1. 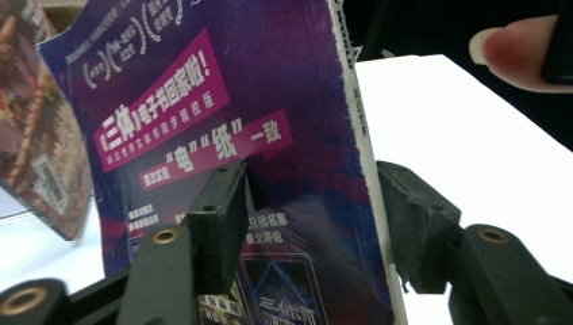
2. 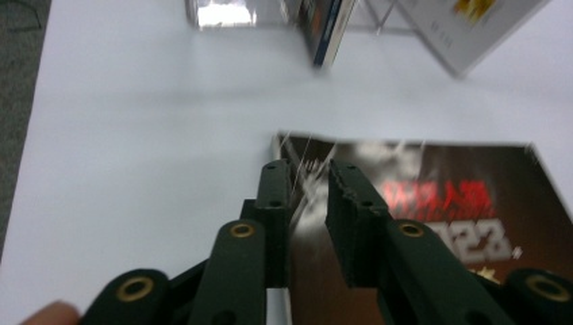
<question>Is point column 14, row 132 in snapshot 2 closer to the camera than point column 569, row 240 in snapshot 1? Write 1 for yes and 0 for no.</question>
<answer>0</answer>
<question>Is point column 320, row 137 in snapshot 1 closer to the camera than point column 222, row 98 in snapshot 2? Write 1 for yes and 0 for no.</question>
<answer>1</answer>
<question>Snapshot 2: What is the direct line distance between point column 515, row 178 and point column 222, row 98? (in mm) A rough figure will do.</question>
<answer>around 215 millimetres</answer>
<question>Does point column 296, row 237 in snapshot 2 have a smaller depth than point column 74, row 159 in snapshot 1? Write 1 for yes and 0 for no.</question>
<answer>1</answer>
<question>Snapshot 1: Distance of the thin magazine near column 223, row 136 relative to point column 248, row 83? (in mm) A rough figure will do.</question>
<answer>around 25 millimetres</answer>
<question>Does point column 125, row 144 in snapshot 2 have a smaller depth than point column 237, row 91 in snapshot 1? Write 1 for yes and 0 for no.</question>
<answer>0</answer>
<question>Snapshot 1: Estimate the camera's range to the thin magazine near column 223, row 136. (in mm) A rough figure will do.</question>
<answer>around 118 millimetres</answer>
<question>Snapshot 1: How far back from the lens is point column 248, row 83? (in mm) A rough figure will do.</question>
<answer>around 104 millimetres</answer>
